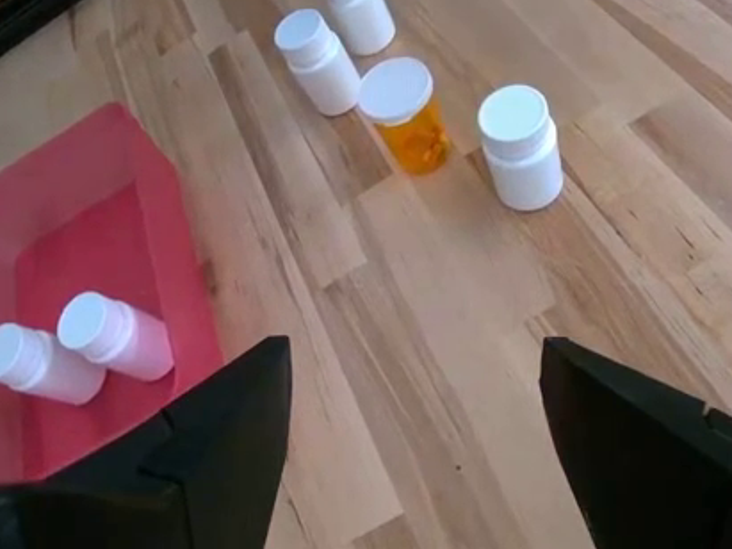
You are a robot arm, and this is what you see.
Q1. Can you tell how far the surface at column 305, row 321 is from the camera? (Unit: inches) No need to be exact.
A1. ~15 in

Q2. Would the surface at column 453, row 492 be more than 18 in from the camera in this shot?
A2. No

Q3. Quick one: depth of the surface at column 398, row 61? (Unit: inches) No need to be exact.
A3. ~13 in

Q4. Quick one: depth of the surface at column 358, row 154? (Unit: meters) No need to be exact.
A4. ~0.41 m

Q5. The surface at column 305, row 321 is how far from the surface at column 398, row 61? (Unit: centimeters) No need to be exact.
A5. ~17 cm

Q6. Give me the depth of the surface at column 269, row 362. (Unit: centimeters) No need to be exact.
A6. ~9 cm

